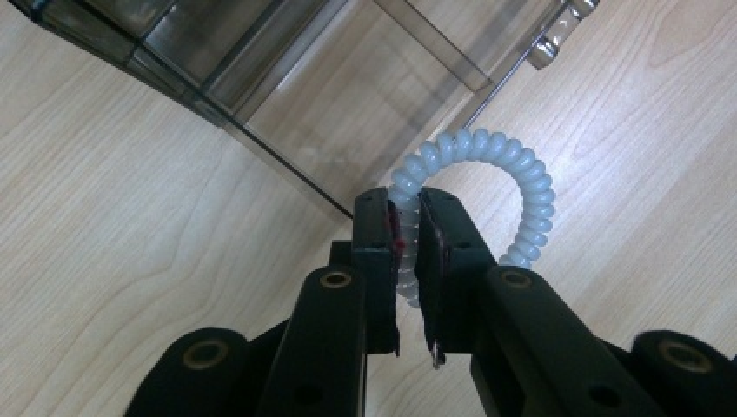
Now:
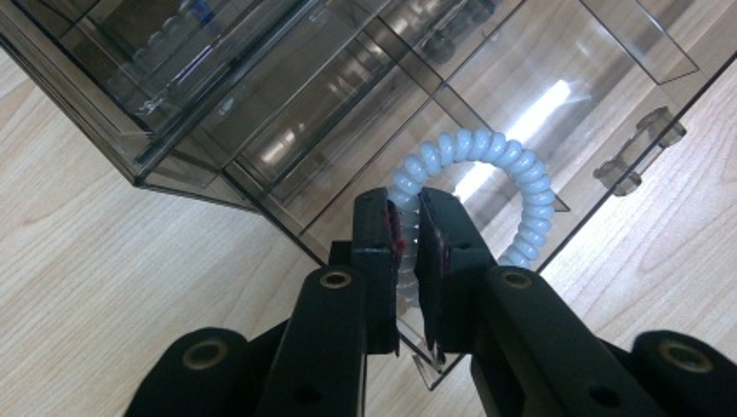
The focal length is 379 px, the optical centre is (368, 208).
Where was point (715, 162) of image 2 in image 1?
[643, 48]
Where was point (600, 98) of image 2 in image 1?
out of view
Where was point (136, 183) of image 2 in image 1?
[34, 18]
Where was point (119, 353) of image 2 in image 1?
[83, 270]
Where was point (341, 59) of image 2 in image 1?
out of view
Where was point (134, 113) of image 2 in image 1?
moved
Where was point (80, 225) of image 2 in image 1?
[29, 149]
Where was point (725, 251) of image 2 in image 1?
[652, 132]
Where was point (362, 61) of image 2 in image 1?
out of view
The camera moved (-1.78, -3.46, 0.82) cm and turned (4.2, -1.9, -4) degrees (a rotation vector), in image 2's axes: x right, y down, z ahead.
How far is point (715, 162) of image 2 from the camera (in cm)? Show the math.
Match in image 1: (643, 48)
Lens distortion: small
Without the rotation = (643, 48) rotated by (-4.2, 1.9, 4) degrees = (665, 96)
Parallax in y = 96 − 162 = -66 px
Pixels from centre = 96 − 208 = -112 px
Depth = (focal length × move down − pixels from centre × move ahead) / parallax = (379 × (-3.46) − (-112) × 0.82) / (-66) = (-1311.34 − (-91.84)) / (-66) = -1219.5 / (-66) = 18.5 cm
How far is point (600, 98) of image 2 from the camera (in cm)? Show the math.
Match in image 1: out of view, so can't triangulate
Depth ≈ 18.2 cm
